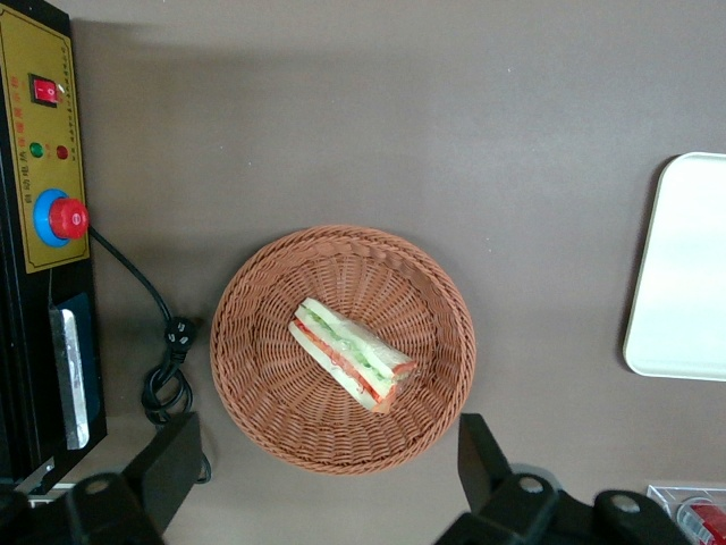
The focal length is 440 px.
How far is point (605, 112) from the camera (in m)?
0.484
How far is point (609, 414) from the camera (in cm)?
55.6
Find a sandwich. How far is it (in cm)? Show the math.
Location: (353, 353)
Edge pixels: (332, 375), (362, 328)
Apparent span = sqrt((362 - 332)^2 + (375 - 328)^2) = 56 px
Actual span: about 5.8 cm
Distance = focal length * actual span / apparent span = 440 * 5.8 / 56 = 45.6 cm
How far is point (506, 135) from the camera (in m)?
0.489
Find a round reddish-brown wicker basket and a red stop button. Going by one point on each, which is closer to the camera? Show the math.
Round reddish-brown wicker basket: at (261, 387), depth: about 53.2 cm
Red stop button: at (67, 219), depth: about 43.3 cm
Depths: 43.3 < 53.2
Answer: red stop button
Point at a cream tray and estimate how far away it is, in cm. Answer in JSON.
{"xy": [684, 274], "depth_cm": 51.6}
